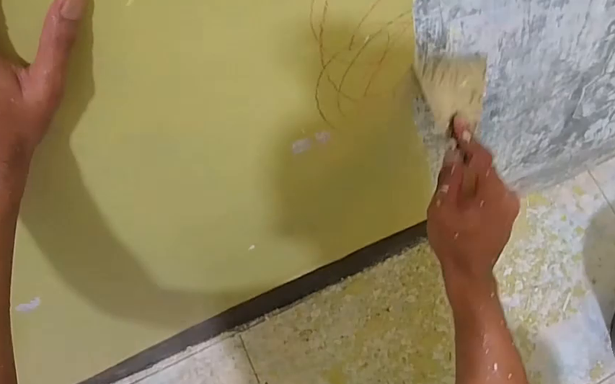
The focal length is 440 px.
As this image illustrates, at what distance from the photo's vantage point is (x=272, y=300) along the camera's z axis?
81.4 cm

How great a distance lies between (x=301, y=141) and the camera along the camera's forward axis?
0.416 metres

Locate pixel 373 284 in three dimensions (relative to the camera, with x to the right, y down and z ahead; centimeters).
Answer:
(12.2, 16.9, 79.6)

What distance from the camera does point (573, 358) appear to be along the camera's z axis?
0.643 meters

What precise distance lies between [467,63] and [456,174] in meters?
0.105

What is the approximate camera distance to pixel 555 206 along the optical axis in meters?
0.762

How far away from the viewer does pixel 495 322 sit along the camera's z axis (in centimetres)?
36.3

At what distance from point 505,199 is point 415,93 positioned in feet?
0.429

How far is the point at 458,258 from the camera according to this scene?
36.7cm

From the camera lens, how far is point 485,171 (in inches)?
14.14

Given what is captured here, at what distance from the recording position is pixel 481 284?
36.4cm

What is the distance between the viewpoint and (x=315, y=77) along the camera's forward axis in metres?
0.351

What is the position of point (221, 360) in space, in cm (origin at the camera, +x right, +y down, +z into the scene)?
(-17.5, 32.6, 81.6)

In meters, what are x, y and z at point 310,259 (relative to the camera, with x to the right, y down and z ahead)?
(0.005, 0.110, 0.720)
